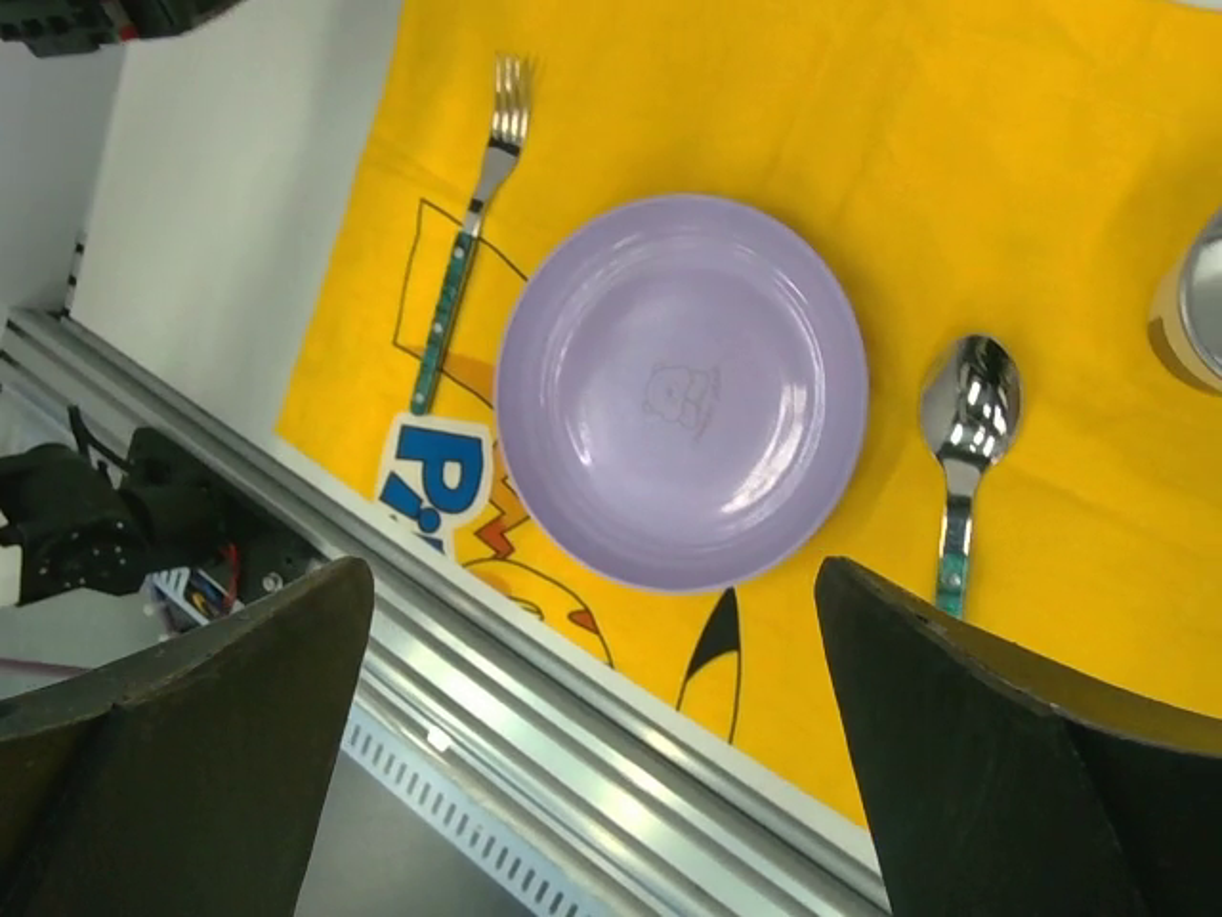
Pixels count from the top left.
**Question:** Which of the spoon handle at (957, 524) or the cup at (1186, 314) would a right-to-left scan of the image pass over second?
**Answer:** the spoon handle

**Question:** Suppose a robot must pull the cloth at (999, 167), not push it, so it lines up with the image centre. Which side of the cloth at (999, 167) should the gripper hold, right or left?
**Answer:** left

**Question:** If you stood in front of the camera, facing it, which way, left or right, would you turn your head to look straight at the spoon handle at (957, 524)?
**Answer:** left

